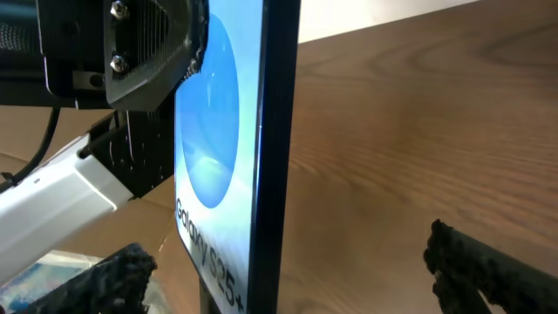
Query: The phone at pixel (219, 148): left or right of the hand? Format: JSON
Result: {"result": "left"}
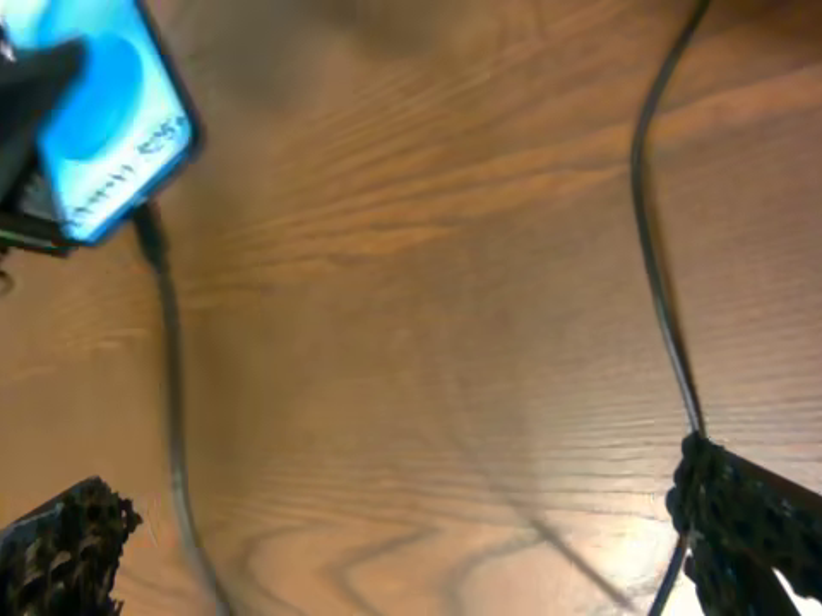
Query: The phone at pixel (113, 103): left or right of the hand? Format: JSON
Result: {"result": "left"}
